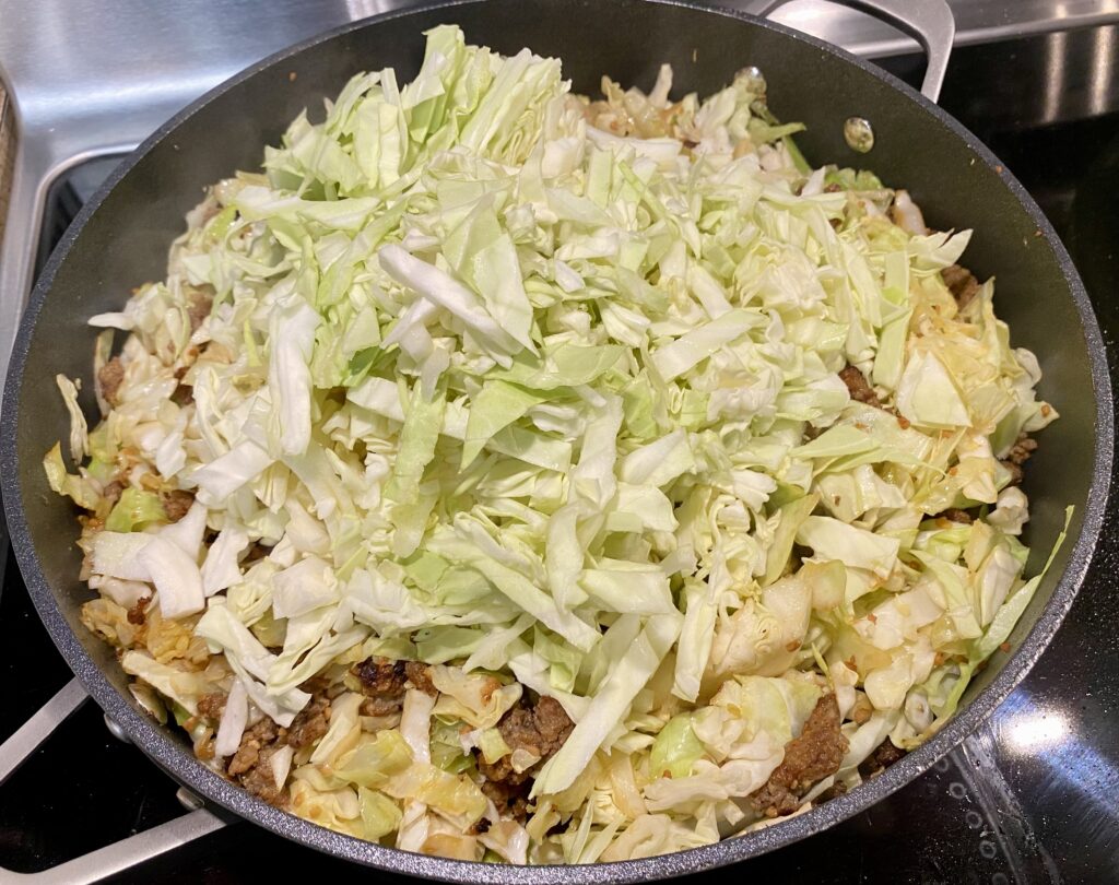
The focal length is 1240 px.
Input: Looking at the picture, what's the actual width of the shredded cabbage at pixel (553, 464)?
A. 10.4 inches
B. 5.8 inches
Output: A
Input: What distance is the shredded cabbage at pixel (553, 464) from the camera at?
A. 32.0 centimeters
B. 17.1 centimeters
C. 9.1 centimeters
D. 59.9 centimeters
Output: A
